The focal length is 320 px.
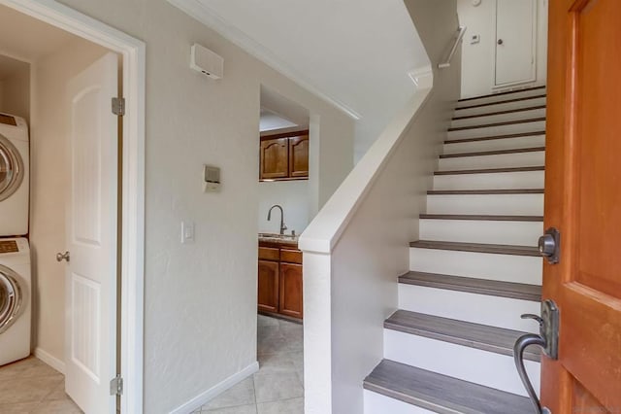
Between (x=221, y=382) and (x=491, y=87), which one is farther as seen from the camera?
(x=491, y=87)

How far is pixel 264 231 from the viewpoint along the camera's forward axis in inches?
193

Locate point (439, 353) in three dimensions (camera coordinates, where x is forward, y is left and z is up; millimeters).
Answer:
(1371, -554, -629)

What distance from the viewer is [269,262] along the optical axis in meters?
3.77

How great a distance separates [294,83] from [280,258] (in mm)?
1905

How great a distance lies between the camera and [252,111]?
2369 millimetres

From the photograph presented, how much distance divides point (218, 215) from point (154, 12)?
1.20m

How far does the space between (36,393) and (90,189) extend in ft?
4.91

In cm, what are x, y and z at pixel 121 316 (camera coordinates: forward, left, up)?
(168, 100, -58)

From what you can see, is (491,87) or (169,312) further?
(491,87)

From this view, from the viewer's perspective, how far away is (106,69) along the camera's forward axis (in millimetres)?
1689

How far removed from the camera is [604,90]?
0.54 meters

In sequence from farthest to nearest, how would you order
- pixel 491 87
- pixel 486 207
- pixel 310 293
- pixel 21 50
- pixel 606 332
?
pixel 491 87
pixel 21 50
pixel 486 207
pixel 310 293
pixel 606 332

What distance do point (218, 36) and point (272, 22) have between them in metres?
0.36

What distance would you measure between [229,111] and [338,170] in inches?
66.5

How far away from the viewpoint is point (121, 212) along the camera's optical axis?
172cm

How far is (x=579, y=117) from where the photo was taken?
62 cm

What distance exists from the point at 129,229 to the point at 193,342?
0.80m

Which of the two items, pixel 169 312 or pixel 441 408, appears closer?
pixel 441 408

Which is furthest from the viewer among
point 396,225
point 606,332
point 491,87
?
point 491,87

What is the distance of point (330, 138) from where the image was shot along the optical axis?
341 centimetres

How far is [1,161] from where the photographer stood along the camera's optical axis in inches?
96.7

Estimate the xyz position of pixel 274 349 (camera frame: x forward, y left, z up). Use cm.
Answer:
(288, 33, -129)
